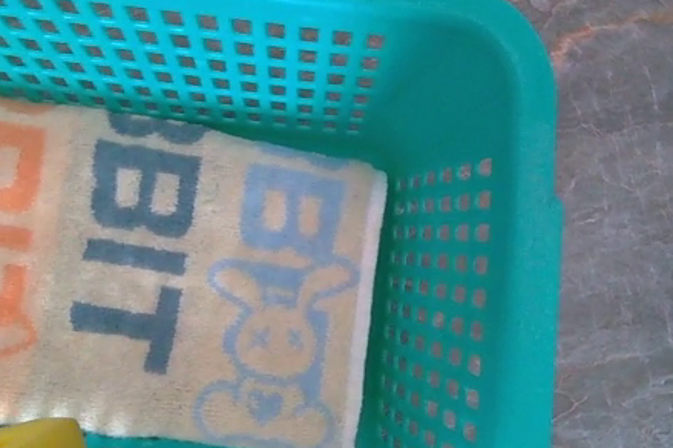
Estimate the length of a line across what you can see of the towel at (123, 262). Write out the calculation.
Physical size ≈ 12.5 cm
Edge pixels: (104, 432), (141, 116)
Apparent size = √((141 - 104)² + (432 - 116)²) = 318 px
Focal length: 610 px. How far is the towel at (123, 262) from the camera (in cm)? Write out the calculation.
Depth = focal length · physical size / apparent size = 610 · 12.5 / 318 = 24.0 cm
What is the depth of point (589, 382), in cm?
28.5
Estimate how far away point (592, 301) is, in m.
0.287
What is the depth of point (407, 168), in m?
0.255
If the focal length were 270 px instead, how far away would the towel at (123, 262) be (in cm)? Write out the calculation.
Depth = focal length · physical size / apparent size = 270 · 12.5 / 318 = 10.6 cm
